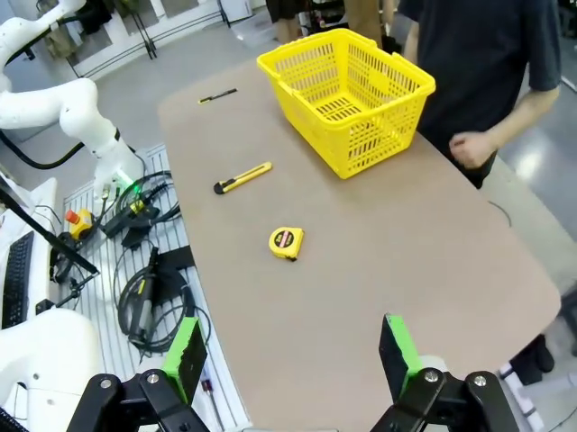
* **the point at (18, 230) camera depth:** 96cm
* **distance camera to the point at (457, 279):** 52cm
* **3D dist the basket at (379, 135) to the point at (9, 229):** 137cm
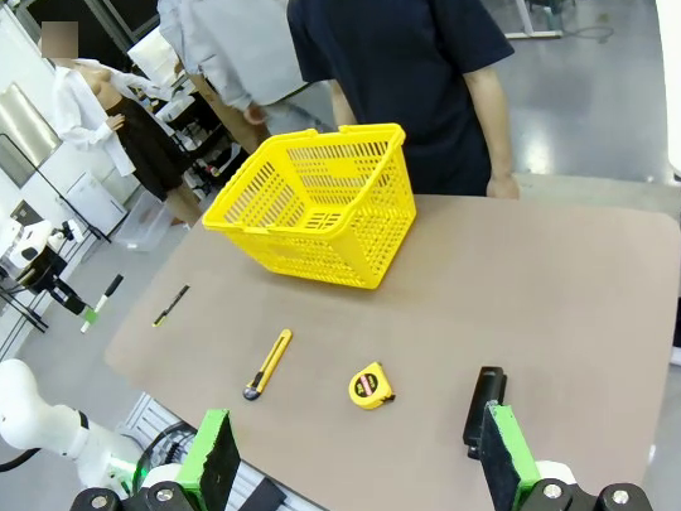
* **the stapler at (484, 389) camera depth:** 54cm
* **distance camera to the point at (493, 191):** 100cm
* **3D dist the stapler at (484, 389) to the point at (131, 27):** 463cm
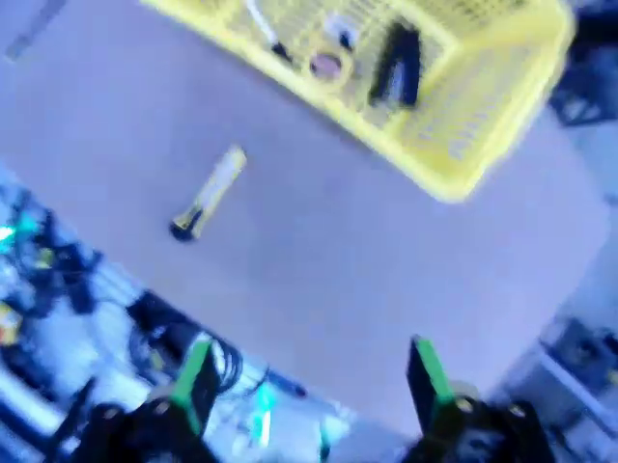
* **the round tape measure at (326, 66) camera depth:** 40cm
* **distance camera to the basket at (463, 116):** 31cm
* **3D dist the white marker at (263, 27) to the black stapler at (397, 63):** 17cm
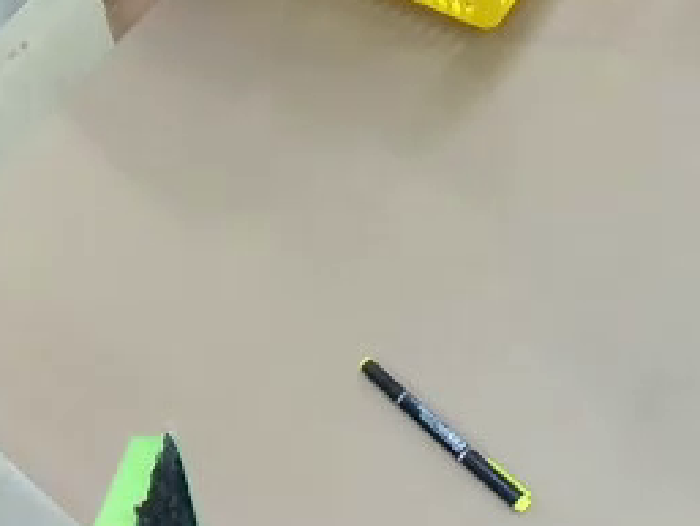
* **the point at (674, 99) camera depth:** 66cm
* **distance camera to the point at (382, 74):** 70cm
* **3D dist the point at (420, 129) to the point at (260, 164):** 12cm
